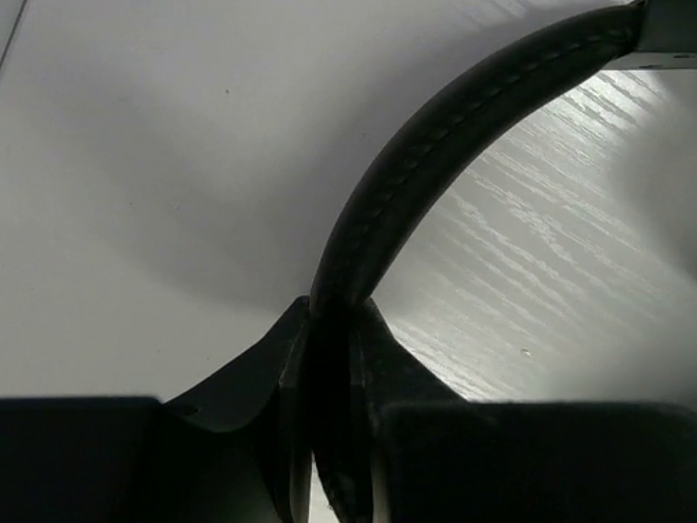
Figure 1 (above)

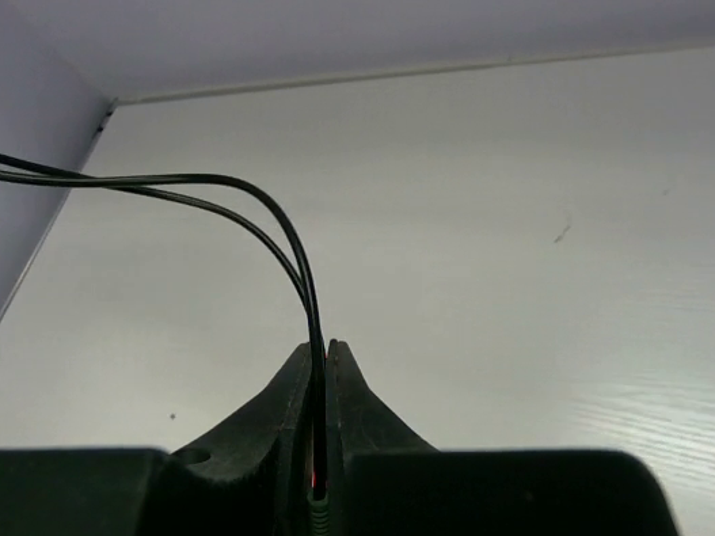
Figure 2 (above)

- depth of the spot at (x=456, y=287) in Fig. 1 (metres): 0.148
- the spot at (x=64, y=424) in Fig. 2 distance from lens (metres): 0.537
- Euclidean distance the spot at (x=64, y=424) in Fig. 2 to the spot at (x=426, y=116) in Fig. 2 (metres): 0.486
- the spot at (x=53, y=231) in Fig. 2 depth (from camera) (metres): 0.709
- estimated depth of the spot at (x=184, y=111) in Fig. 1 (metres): 0.132
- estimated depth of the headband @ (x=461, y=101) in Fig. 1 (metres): 0.104
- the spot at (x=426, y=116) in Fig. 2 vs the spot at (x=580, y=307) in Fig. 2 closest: spot at (x=580, y=307) in Fig. 2
